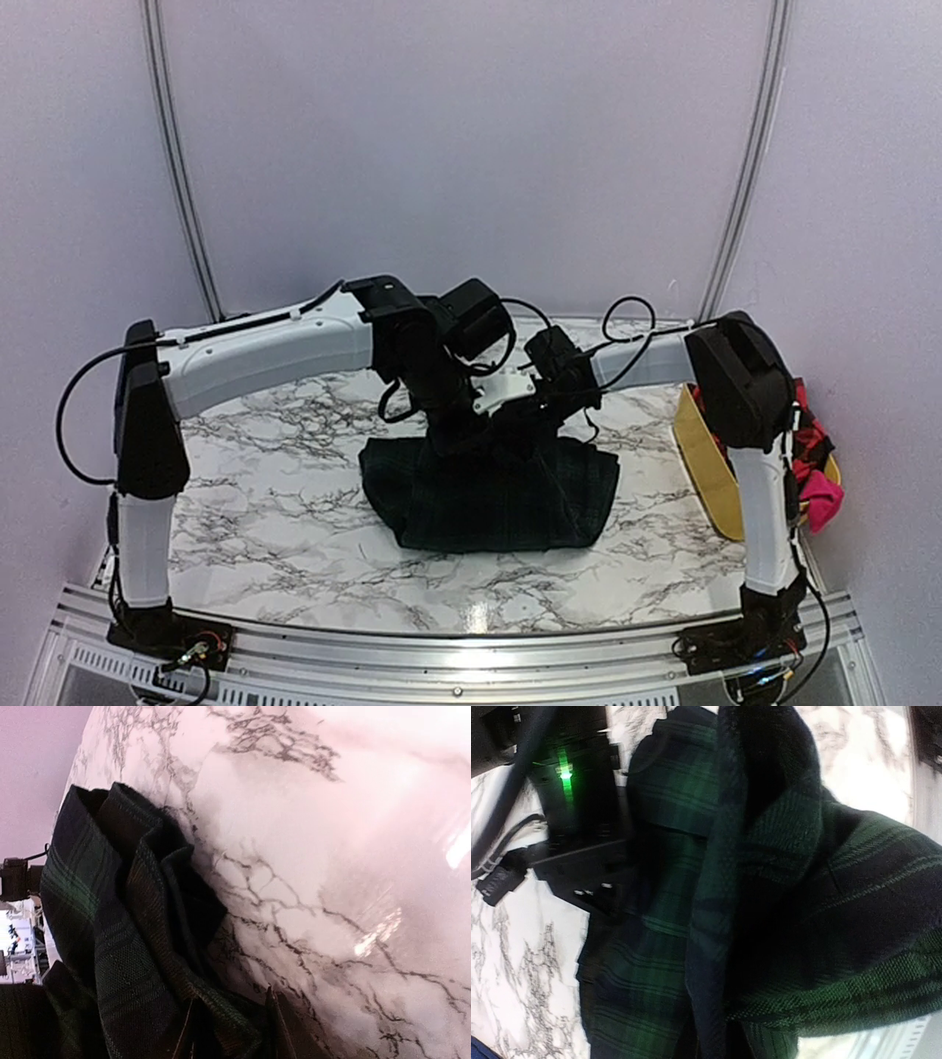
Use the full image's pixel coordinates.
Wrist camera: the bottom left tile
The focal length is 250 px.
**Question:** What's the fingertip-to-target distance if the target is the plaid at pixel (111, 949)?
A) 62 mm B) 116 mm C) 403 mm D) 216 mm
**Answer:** A

